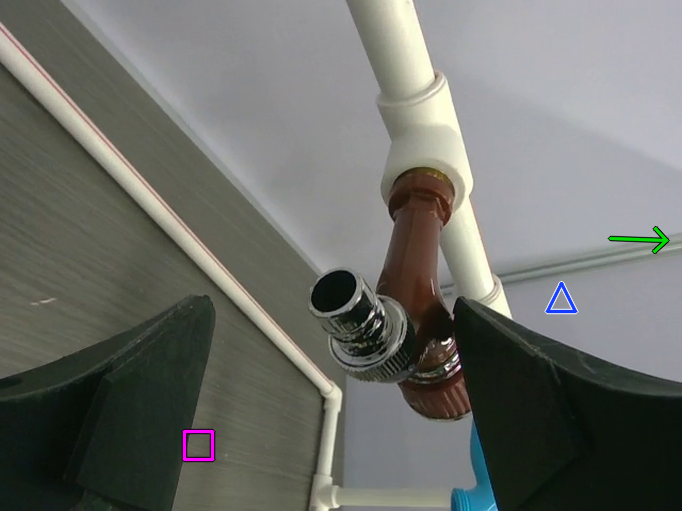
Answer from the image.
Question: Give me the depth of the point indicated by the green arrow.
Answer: Approx. 81.0 cm.

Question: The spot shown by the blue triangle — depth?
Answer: Approx. 90.4 cm.

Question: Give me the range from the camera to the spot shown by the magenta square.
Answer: Approx. 51.7 cm.

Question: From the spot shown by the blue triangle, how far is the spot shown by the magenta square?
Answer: Approx. 77.4 cm.

